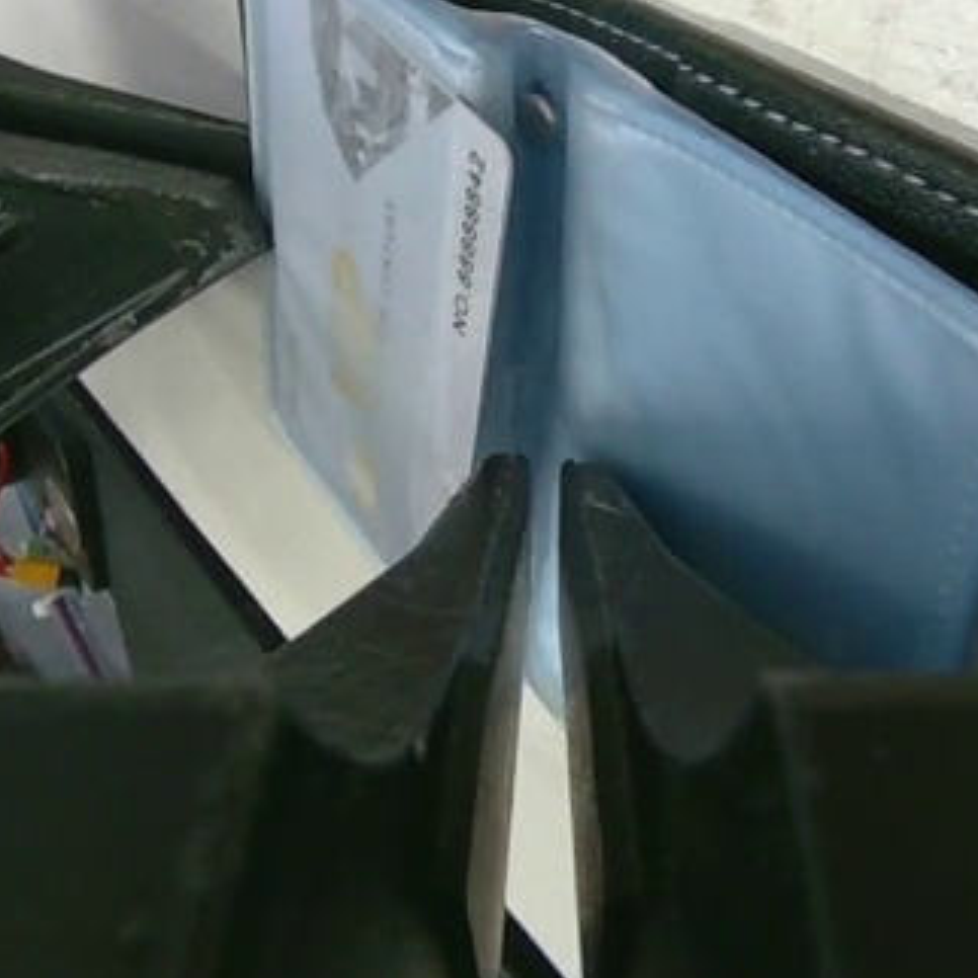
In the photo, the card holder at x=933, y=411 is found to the right of the gripper.
